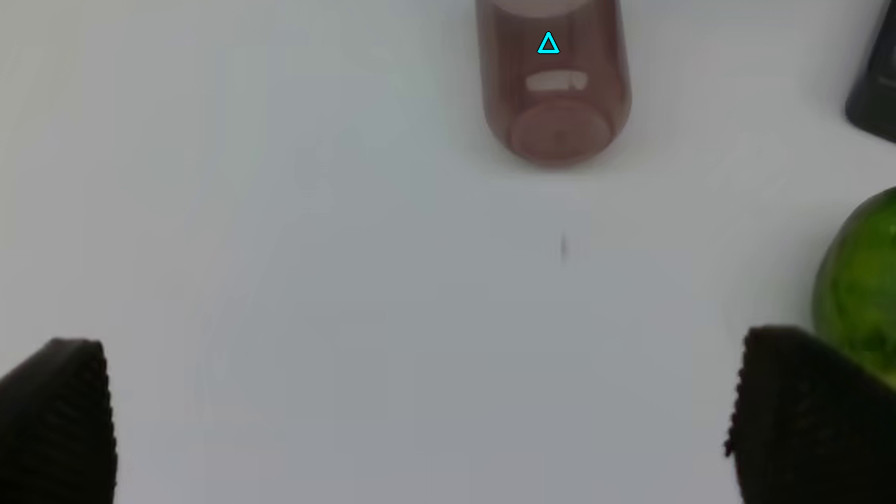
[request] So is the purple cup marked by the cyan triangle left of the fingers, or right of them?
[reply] right
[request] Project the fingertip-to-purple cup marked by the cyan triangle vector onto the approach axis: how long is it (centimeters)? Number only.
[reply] 27.7
